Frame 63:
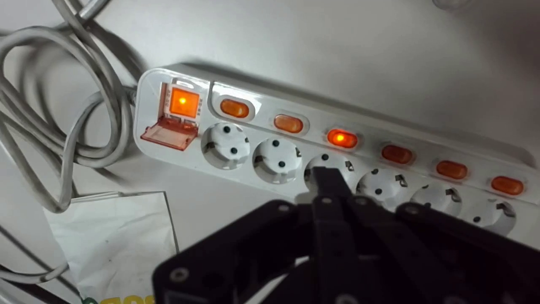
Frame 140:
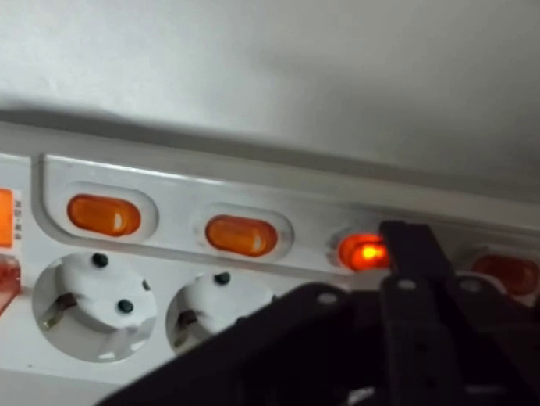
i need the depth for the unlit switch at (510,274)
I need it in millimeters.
The unlit switch at (510,274) sits about 179 millimeters away.
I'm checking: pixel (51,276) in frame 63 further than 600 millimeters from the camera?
No.
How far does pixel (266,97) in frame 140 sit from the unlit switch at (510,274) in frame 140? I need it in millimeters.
Roughly 100 millimeters.
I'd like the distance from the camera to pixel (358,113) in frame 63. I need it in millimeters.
Maybe 259 millimeters.
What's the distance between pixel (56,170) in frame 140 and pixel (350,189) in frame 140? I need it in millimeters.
They're about 91 millimeters apart.
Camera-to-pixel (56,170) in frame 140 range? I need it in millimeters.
Roughly 177 millimeters from the viewpoint.
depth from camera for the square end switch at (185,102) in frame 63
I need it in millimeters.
Somewhere near 238 millimeters.
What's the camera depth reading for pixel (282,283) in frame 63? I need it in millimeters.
87 millimeters from the camera.
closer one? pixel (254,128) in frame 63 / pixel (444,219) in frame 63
Closer: pixel (444,219) in frame 63
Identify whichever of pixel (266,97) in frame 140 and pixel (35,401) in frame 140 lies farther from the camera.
It would be pixel (35,401) in frame 140.
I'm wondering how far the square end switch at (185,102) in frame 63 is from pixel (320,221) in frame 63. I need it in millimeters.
roughly 167 millimeters
